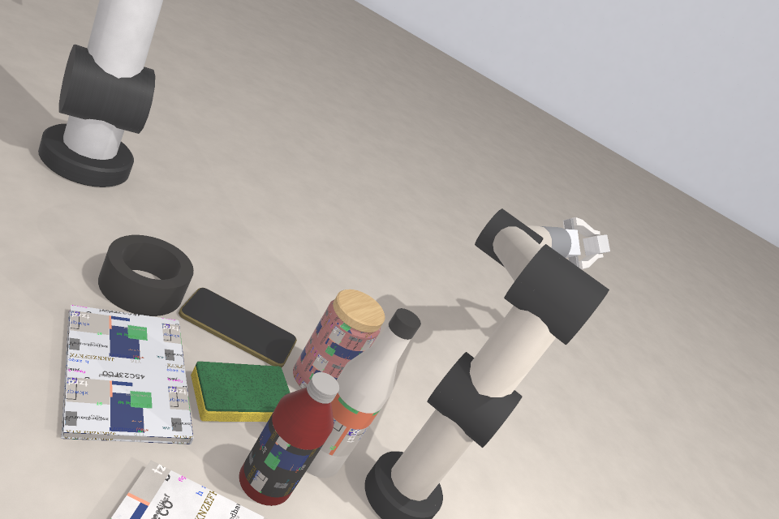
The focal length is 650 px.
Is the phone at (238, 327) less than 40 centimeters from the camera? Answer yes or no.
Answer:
No
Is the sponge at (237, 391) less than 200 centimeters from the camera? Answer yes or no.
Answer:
Yes
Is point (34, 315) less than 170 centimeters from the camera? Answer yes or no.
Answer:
Yes
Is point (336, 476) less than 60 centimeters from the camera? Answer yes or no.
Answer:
No
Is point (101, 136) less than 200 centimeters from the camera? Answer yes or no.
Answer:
Yes
